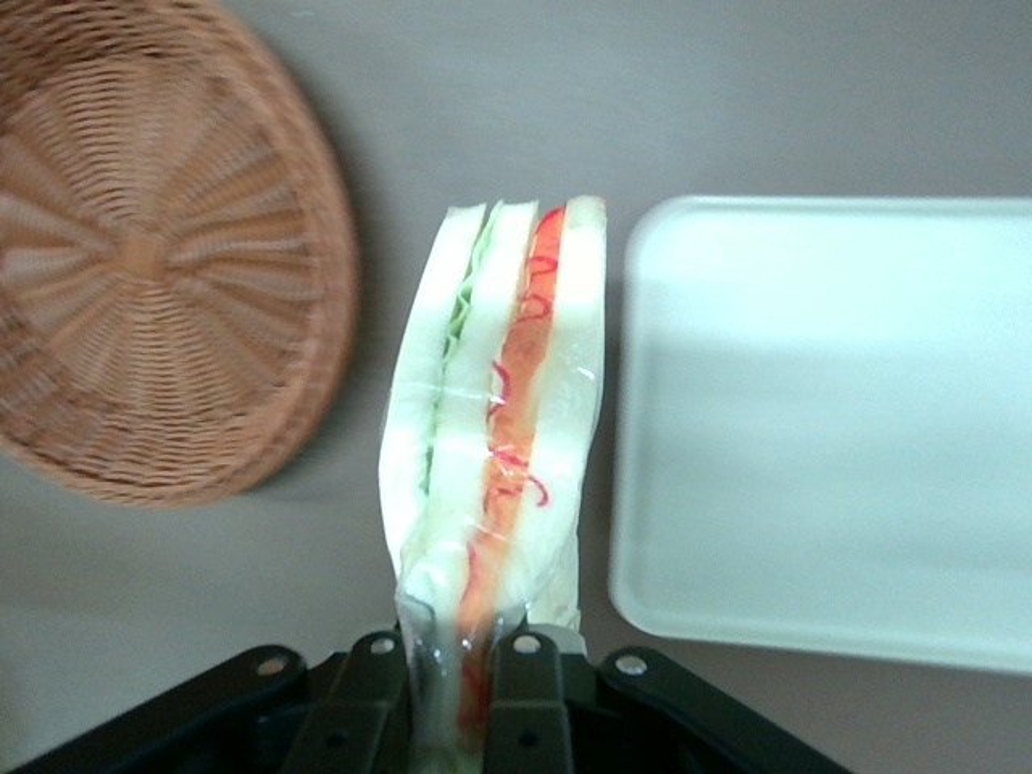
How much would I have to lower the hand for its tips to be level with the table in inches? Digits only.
8.7
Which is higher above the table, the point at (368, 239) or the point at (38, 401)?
point at (38, 401)
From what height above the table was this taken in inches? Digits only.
14.2
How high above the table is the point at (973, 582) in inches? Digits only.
0.0
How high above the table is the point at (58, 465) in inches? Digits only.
2.0
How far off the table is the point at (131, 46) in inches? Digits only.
0.9
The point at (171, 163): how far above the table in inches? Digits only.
0.6
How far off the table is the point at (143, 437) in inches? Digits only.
0.8
